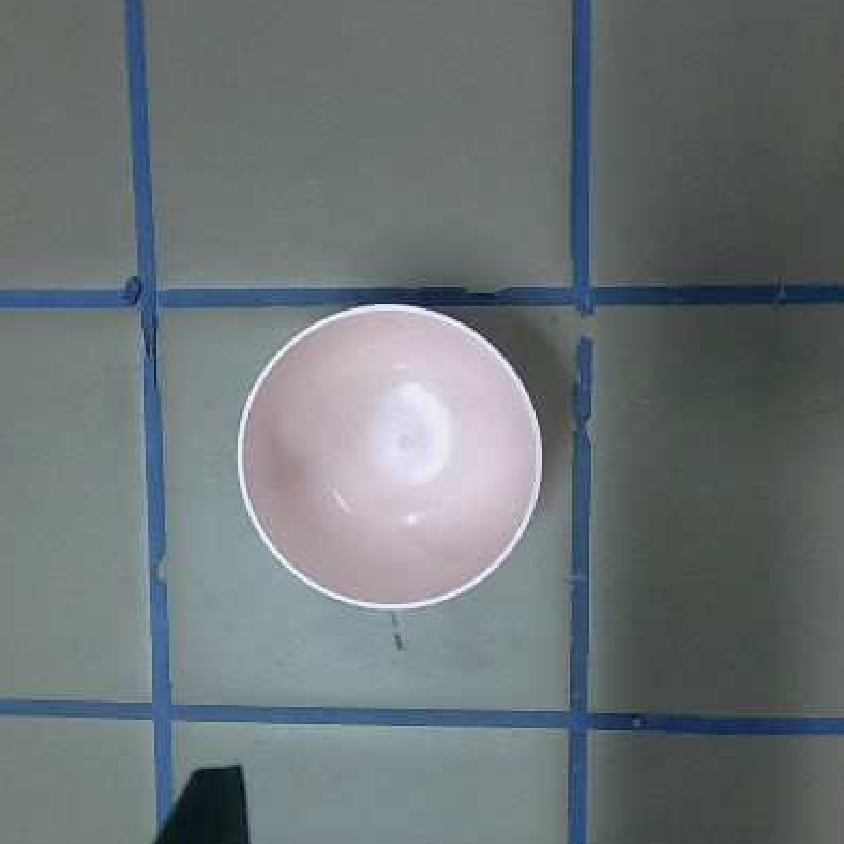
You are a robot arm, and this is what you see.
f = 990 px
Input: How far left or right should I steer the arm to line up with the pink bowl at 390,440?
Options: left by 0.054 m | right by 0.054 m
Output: left by 0.054 m
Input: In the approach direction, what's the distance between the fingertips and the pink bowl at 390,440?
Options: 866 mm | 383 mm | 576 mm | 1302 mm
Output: 383 mm
